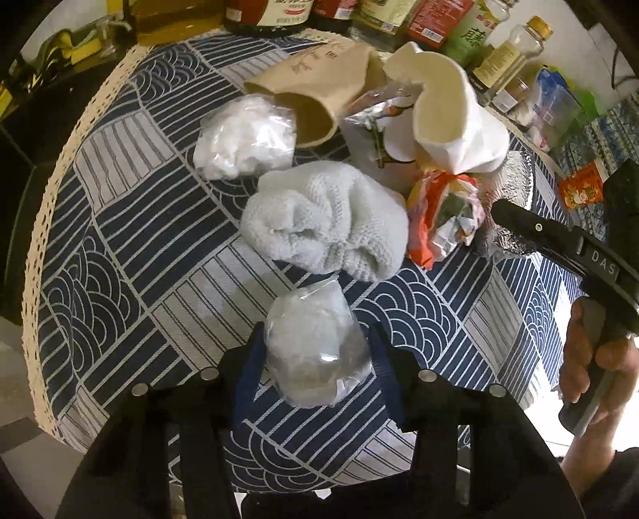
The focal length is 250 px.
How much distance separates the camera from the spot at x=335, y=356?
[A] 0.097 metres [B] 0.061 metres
[A]
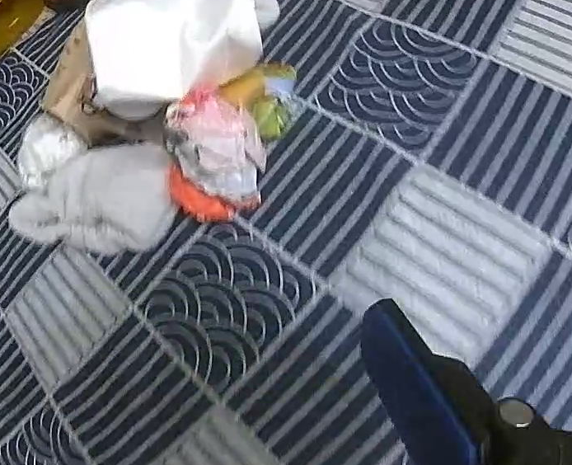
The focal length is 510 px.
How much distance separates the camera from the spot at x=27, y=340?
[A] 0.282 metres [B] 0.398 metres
[A]
